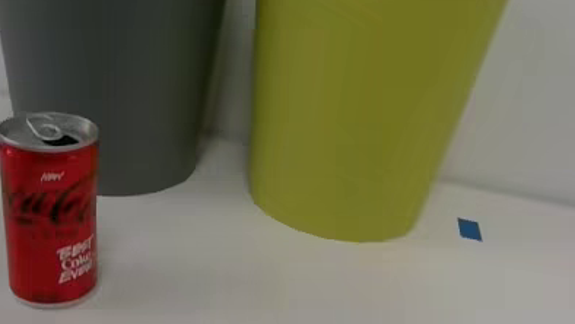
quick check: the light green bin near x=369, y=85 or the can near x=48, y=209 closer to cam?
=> can
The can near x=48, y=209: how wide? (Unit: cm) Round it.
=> 5
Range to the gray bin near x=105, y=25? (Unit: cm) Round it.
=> 40
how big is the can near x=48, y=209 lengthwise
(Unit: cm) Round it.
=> 11
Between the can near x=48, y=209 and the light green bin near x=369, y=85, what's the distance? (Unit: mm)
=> 227
